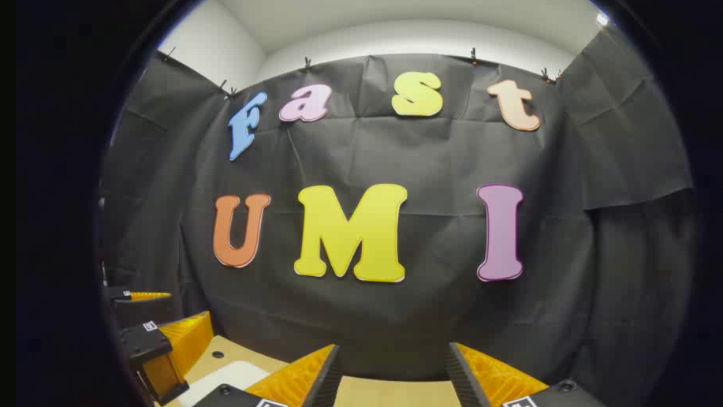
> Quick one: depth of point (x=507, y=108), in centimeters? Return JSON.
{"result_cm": 81.4}
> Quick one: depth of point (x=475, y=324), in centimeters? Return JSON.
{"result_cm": 63.2}
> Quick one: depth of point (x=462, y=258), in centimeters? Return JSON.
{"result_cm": 68.3}
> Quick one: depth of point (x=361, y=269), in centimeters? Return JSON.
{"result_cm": 74.4}
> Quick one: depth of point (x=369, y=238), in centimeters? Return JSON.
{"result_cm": 76.4}
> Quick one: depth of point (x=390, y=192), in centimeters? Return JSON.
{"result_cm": 79.1}
